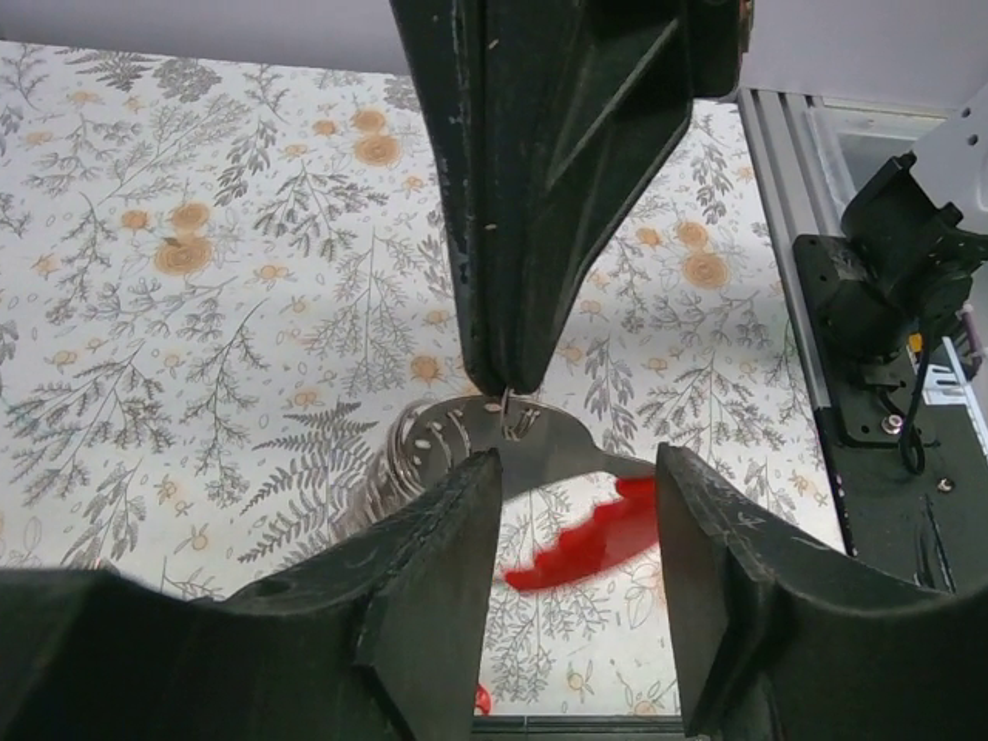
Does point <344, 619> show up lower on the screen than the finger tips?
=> Yes.
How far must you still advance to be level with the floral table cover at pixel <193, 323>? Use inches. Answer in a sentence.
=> The forward distance from the fingertips along the gripper's pointing direction to the floral table cover at pixel <193, 323> is 9.7 inches.
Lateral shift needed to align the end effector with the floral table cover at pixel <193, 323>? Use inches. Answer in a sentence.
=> The sideways correction needed to align the end effector with the floral table cover at pixel <193, 323> is 10.8 inches left.
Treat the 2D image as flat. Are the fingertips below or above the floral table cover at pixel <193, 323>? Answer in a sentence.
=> The fingertips appear below the floral table cover at pixel <193, 323> in the 2D image.
